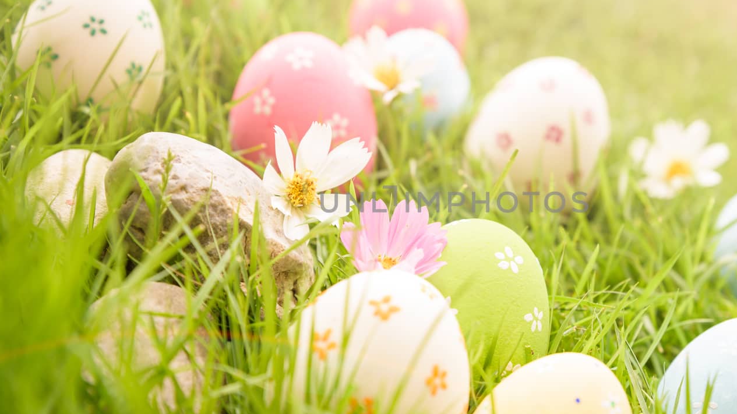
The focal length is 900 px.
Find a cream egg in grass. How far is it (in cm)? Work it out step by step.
Location: (382, 354)
Edges: (298, 320), (468, 391)
Size in pixels = sqrt((468 - 298)^2 + (391 - 320)^2) = 184 px
Actual size: about 4.6 cm
Depth = focal length * actual size / size in pixels = 900 * 4.6 / 184 = 22.5 cm
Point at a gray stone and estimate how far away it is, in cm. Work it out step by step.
Location: (208, 197)
Edges: (120, 151), (312, 264)
Size in pixels = sqrt((312 - 120)^2 + (264 - 151)^2) = 223 px
Actual size: about 6.2 cm
Depth = focal length * actual size / size in pixels = 900 * 6.2 / 223 = 25.0 cm
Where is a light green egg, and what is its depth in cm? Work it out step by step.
Location: (496, 293)
Edges: (468, 219), (520, 364)
Size in pixels = sqrt((520 - 468)^2 + (364 - 219)^2) = 154 px
Actual size: about 4.6 cm
Depth = focal length * actual size / size in pixels = 900 * 4.6 / 154 = 26.9 cm
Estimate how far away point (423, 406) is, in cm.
22.4
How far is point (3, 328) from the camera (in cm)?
19.4
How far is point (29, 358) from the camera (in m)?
0.191
